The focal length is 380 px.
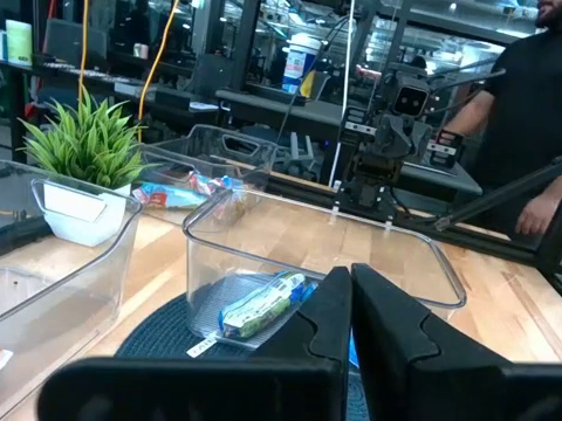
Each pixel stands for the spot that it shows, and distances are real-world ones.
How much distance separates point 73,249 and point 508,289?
0.623 metres

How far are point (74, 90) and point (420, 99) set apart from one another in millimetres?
2209

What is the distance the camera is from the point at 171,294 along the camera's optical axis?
40.5 cm

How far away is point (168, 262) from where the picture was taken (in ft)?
1.513

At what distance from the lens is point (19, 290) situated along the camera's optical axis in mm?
363

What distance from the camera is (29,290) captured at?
36.5 centimetres

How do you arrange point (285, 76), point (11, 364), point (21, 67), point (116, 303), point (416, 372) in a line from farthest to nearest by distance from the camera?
1. point (21, 67)
2. point (285, 76)
3. point (116, 303)
4. point (11, 364)
5. point (416, 372)

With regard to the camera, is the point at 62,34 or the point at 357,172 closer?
the point at 357,172

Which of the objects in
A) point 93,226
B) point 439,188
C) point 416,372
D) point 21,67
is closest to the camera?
point 416,372

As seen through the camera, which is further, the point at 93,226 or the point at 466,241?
the point at 466,241

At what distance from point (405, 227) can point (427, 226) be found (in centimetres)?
4.4

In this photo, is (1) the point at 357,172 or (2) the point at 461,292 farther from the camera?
(1) the point at 357,172

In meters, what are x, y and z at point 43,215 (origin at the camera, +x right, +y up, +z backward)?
(-0.273, -0.006, -0.452)

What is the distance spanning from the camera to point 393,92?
0.574 metres

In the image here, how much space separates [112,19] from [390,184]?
2940mm

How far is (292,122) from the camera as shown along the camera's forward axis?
1111mm

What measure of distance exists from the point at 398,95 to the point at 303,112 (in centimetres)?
56.6

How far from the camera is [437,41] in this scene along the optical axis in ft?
8.700

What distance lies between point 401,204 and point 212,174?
416 mm

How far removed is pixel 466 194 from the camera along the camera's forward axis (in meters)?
0.992

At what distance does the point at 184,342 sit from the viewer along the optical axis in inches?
13.35

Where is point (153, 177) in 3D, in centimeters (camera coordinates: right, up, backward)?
(-19.5, 5.1, -59.8)

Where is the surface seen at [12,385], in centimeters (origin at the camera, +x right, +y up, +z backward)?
(-18.6, -12.1, -27.1)
